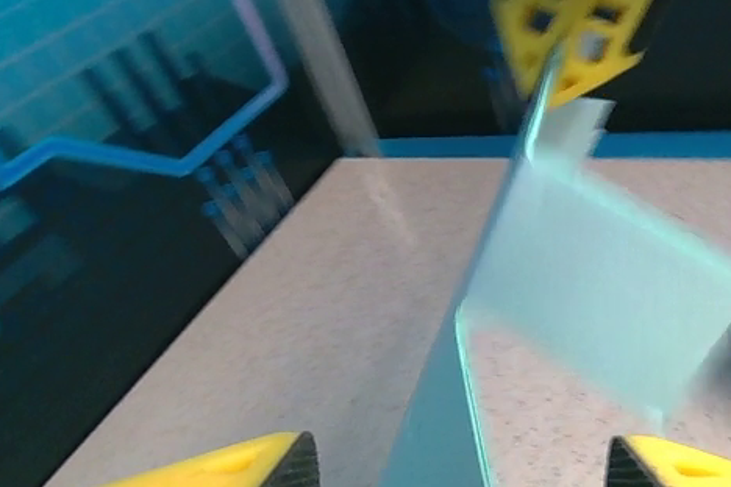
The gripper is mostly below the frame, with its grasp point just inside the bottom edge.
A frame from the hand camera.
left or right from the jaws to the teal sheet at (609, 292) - Right.
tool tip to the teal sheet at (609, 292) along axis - 24mm.
